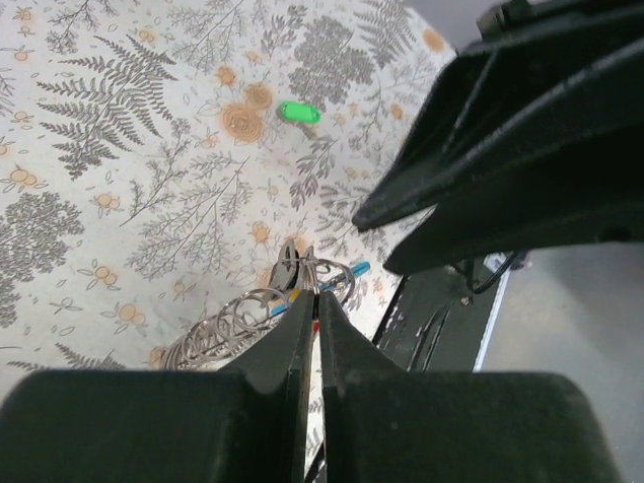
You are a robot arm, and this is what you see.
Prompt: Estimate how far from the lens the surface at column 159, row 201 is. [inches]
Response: 13.3 in

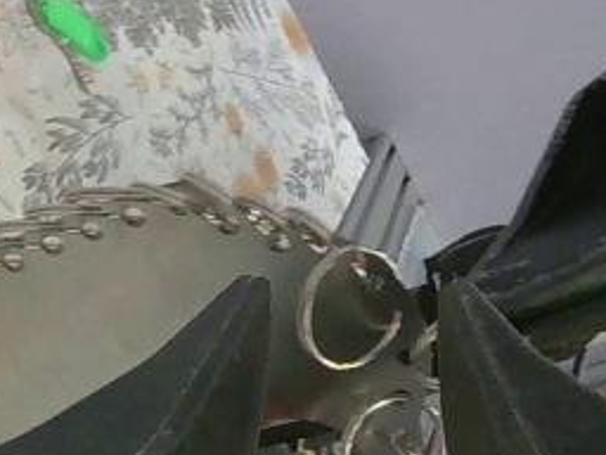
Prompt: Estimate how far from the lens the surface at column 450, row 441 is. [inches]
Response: 5.2 in

